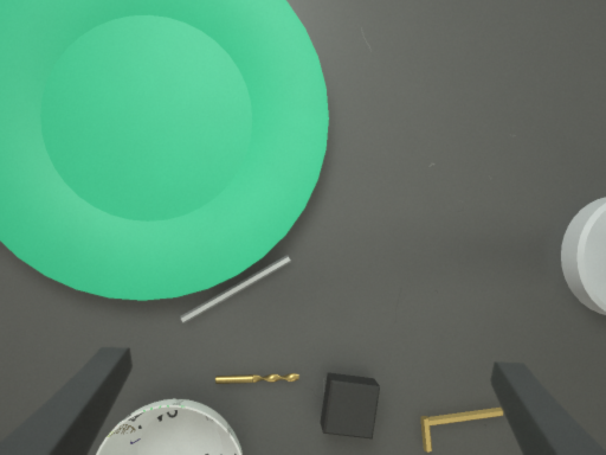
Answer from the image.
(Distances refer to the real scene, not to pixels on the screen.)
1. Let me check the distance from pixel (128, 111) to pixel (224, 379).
around 192mm
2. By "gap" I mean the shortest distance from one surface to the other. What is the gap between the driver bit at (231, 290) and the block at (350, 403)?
around 80mm
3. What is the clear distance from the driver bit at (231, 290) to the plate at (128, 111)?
around 12mm
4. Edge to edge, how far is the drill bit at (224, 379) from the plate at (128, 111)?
around 61mm
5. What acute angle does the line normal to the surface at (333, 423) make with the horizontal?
around 88°
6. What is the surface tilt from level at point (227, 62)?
around 2°
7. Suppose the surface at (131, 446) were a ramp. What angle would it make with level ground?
around 49°
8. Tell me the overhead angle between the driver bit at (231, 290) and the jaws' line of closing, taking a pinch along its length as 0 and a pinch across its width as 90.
around 31°
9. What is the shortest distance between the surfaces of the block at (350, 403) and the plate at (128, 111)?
around 93mm
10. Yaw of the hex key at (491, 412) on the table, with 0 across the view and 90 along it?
around 6°
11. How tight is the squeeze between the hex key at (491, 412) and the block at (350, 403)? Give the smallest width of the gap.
around 37mm
